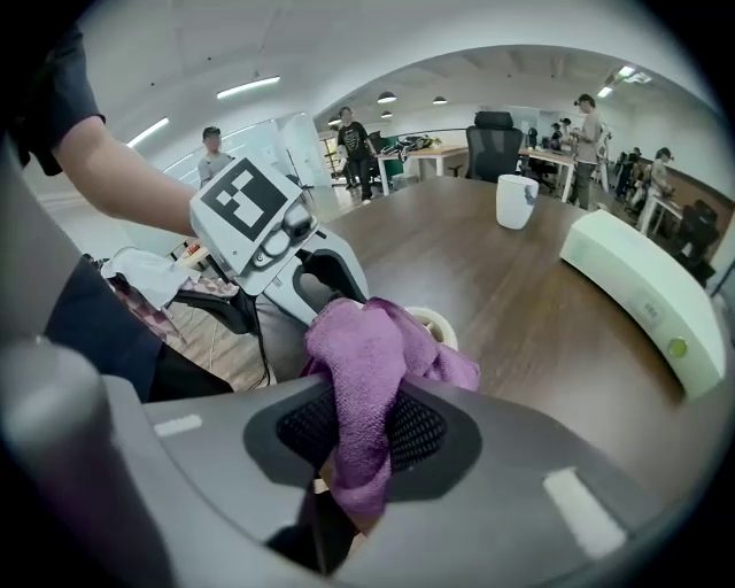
Q1. depth of the purple terry cloth @ (x=365, y=369)
a. 141 millimetres
b. 80 millimetres
A1. b

Q2. ok so pixel (x=431, y=148) and pixel (x=219, y=363), which one is further away from the camera in this shot
a. pixel (x=219, y=363)
b. pixel (x=431, y=148)
A2. b

Q3. I'm checking: pixel (x=361, y=231) further than 820 millimetres from the camera?
a. Yes
b. No
A3. b

